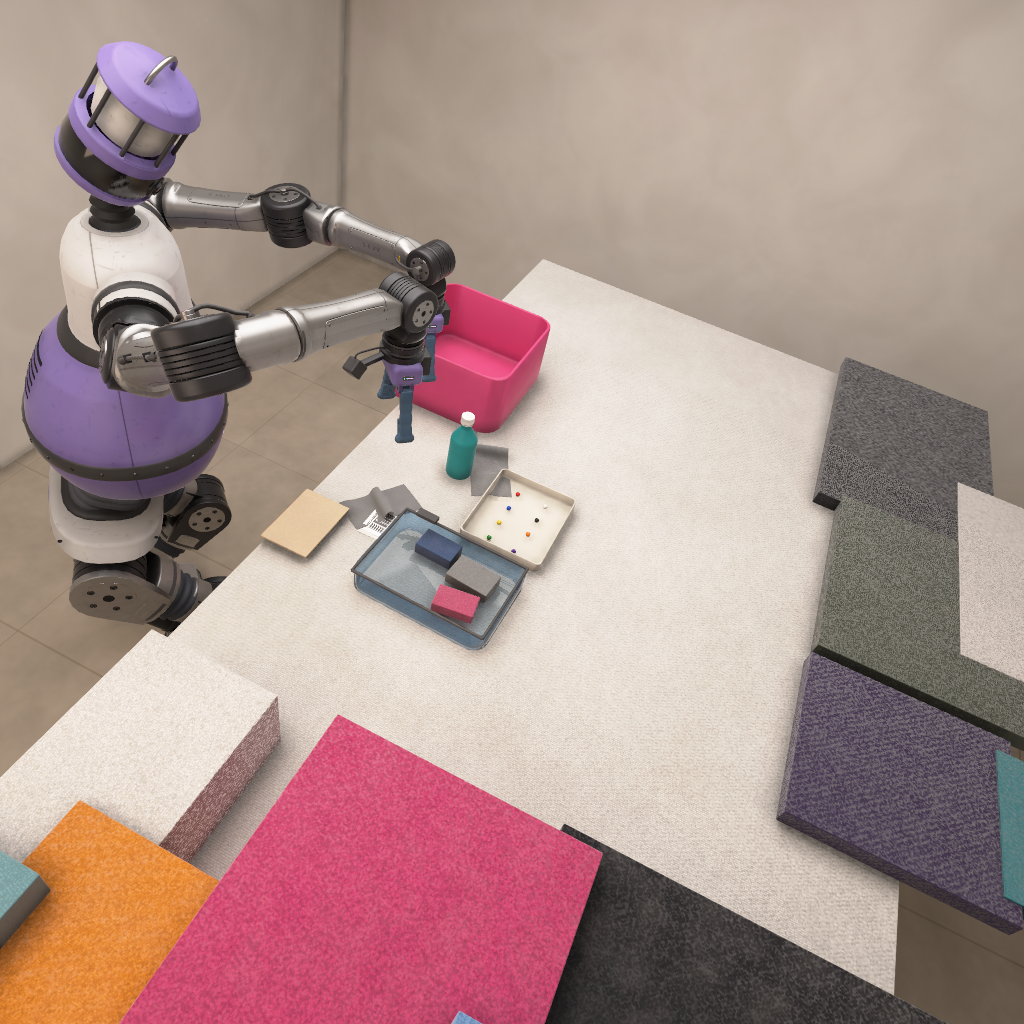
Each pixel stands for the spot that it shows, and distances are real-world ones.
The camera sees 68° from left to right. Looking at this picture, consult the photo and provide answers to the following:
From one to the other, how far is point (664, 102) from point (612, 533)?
1.880m

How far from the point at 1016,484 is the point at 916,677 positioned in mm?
2053

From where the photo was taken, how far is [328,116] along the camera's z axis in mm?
3135

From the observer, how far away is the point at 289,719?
1199mm

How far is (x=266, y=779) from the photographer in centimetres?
112.8

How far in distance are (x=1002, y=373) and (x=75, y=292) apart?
2979mm

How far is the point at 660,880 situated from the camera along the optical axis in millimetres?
954

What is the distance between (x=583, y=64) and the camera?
2723 mm

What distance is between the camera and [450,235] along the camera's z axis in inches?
132.56

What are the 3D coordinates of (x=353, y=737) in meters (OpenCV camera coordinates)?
(-0.204, 0.290, 0.968)

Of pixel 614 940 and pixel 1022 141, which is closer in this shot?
pixel 614 940

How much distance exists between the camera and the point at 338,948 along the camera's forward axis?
803mm

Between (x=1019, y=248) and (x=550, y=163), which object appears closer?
(x=1019, y=248)

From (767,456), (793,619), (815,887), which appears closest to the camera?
(815,887)

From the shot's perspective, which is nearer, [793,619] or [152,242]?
[152,242]

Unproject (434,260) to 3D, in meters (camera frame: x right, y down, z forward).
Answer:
(-0.136, -0.442, 1.323)

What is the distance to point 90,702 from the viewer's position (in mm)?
1018

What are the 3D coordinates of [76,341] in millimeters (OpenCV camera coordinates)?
(-748, -293, 1293)

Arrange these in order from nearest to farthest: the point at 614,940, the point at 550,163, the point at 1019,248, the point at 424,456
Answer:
1. the point at 614,940
2. the point at 424,456
3. the point at 1019,248
4. the point at 550,163

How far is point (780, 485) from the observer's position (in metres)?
1.845

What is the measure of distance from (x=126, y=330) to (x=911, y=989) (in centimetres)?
216.0

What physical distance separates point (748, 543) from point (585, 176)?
191.0cm

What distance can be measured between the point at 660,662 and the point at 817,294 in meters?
2.053
